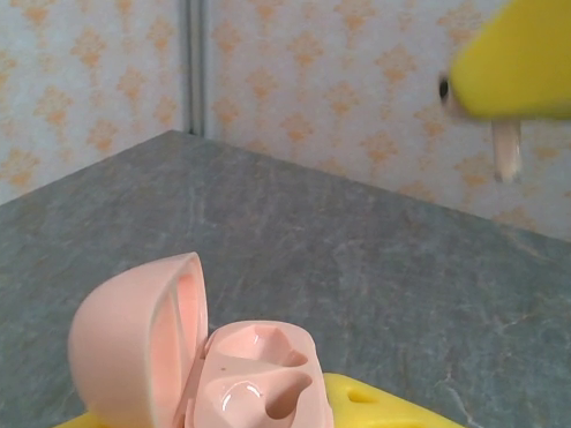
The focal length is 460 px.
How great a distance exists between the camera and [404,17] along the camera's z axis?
62.1 cm

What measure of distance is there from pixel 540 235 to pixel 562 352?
0.691ft

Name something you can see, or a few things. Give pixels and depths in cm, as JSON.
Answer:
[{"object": "pink earbud", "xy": [509, 148], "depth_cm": 11.7}, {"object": "pink case", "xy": [257, 415], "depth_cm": 6.7}]

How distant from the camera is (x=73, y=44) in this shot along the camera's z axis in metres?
0.578

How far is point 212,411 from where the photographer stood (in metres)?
0.062

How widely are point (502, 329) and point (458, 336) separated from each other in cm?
4.7

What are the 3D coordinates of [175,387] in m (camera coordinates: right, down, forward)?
(-0.016, 0.026, 0.066)

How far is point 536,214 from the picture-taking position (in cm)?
64.6

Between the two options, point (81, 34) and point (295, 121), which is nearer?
point (81, 34)

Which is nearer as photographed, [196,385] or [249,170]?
[196,385]

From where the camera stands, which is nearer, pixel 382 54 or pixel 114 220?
pixel 114 220

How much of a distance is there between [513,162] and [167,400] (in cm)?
9.9

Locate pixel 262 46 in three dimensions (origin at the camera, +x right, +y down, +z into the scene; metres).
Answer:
(-0.038, -0.265, 0.729)

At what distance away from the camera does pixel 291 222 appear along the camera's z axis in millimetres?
566

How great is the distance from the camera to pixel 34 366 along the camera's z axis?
34.2 cm

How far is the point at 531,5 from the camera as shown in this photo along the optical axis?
0.324 ft

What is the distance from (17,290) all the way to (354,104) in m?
0.519

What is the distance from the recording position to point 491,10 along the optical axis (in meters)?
0.573
